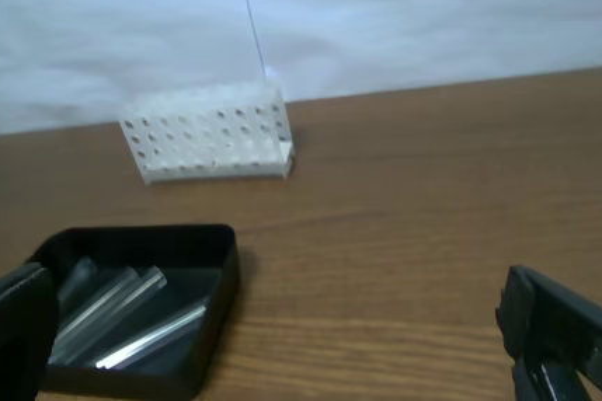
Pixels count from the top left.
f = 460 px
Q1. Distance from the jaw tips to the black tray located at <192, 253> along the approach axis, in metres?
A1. 0.195 metres

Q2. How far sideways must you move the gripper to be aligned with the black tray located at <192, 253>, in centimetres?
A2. 8.4 centimetres left

